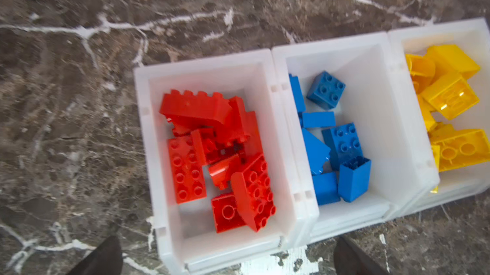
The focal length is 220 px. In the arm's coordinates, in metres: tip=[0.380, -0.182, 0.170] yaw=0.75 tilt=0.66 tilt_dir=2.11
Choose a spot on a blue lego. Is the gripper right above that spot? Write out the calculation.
Blue lego: at (324, 94)
Spot straight below the gripper: (206, 199)
Offset right in the image ≈ 0.136 m
Offset up in the image ≈ 0.108 m
Image right, in the arm's axes = (cos(yaw), sin(yaw)) = (cos(0.75), sin(0.75)) = (0.732, 0.682)
Image up, in the arm's axes = (-sin(yaw), cos(yaw)) = (-0.682, 0.732)
Move = offset right · image right + offset up · image up = 0.136 · (0.732, 0.682) + 0.108 · (-0.682, 0.732) = (0.026, 0.172) m
Target = tip + move = (0.380, -0.182) + (0.026, 0.172) = (0.406, -0.010) m
Distance to move = √(0.026² + 0.172²) = 0.174 m
Lined up (within 0.02 m)? 0.174 ≥ 0.02, so no
